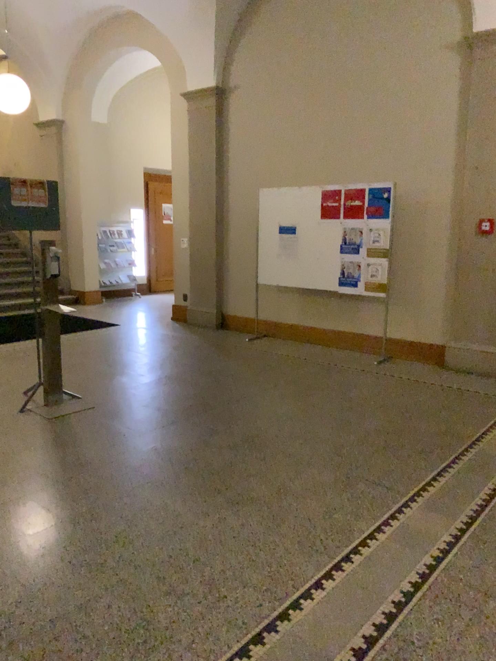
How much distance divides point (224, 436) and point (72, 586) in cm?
172

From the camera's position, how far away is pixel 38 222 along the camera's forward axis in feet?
14.5

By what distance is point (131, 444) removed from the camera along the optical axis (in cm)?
366

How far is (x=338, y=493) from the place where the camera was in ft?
9.90

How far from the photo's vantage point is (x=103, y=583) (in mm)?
2242

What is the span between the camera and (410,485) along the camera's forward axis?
309 centimetres

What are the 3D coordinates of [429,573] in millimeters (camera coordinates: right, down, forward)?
(777, 1068, 2342)

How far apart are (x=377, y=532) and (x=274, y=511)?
522mm

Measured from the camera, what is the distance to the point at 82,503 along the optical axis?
287 cm

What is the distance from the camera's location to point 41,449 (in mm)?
3551

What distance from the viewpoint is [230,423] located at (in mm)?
4070

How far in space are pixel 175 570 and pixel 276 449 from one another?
1.39m

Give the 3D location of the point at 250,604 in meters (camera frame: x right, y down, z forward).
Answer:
(0.01, 1.09, 2.13)

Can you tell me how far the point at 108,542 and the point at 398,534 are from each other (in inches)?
53.7

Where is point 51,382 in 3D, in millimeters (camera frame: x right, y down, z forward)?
(-1511, 456, 4242)

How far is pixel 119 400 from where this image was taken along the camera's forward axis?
450cm

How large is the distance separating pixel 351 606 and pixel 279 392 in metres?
2.71
